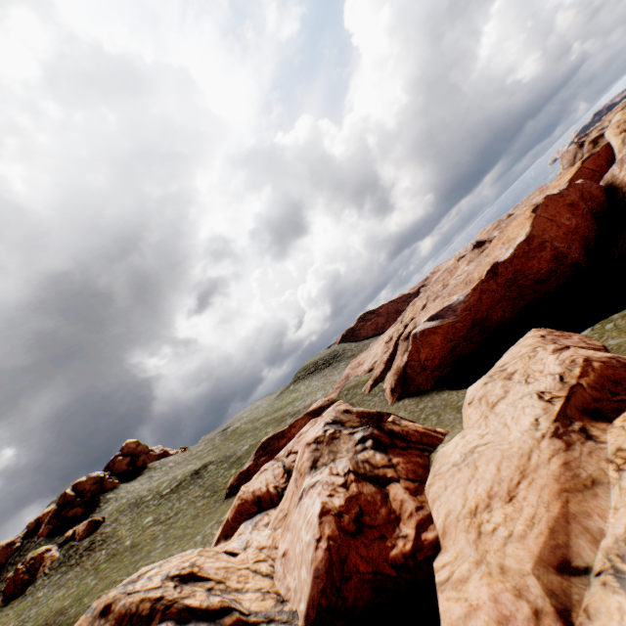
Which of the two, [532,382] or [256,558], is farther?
[256,558]

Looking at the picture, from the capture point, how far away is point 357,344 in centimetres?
7544

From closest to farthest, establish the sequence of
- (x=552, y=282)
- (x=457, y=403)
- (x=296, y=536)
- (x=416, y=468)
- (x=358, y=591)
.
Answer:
(x=358, y=591)
(x=296, y=536)
(x=416, y=468)
(x=457, y=403)
(x=552, y=282)

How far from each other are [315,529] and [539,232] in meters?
35.1

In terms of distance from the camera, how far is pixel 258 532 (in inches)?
856

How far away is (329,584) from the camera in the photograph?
12.6 meters

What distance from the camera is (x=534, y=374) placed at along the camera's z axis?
17219 mm

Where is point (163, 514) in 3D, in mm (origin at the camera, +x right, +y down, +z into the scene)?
(-18928, 25631, 39719)

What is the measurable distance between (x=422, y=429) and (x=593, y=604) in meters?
13.8

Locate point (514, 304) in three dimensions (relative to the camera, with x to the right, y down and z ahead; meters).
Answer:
(22.10, -0.91, 34.25)

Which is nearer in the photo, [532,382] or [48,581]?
[532,382]

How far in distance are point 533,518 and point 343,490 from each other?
27.6 feet

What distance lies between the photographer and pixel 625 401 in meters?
13.6

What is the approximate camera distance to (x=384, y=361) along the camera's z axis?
42.6m

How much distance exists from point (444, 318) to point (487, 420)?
16787 millimetres

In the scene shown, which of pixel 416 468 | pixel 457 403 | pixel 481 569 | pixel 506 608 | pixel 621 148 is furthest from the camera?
pixel 621 148

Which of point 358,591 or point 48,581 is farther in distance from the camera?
point 48,581

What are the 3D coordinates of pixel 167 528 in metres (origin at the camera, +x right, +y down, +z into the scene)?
(-16.68, 24.76, 35.94)

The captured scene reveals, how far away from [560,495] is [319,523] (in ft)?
31.8

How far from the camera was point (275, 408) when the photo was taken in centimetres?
6406

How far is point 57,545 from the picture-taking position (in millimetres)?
43719

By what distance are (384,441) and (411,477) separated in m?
3.00

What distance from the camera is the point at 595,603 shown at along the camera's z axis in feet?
28.5
